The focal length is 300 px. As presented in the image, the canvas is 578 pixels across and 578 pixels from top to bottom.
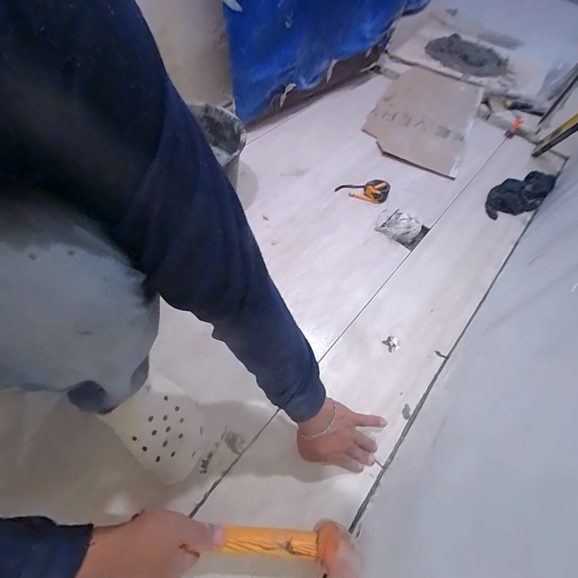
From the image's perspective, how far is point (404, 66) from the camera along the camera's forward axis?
136.5 cm

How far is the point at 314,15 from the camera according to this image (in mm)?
769

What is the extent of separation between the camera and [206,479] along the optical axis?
0.485 metres

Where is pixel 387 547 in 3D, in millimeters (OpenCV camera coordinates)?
(162, 425, 489)

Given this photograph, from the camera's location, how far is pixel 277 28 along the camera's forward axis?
0.800 meters

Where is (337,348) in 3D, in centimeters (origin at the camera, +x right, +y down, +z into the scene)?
(10.1, 12.6, 62.3)

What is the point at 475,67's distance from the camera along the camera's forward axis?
1379 millimetres

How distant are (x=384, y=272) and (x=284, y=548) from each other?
56.5cm

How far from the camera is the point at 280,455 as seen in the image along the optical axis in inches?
20.09

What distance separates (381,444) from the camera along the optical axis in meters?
0.528

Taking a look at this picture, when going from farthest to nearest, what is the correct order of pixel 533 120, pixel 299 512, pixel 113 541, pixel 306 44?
pixel 533 120
pixel 306 44
pixel 299 512
pixel 113 541

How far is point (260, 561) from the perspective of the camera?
0.440 metres

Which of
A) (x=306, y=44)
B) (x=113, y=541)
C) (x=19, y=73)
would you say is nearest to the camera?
(x=19, y=73)

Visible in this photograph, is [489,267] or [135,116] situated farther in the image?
[489,267]

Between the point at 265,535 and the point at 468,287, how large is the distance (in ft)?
2.166

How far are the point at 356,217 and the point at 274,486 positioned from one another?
0.671 m

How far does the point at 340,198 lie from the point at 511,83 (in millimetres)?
1083

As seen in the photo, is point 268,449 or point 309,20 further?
point 309,20

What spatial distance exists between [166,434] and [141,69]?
482mm

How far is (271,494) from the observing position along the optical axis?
1.594 feet

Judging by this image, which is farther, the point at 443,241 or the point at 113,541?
the point at 443,241

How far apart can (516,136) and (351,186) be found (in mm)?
722

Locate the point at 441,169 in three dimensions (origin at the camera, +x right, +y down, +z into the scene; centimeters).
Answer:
(49.4, -38.5, 96.0)
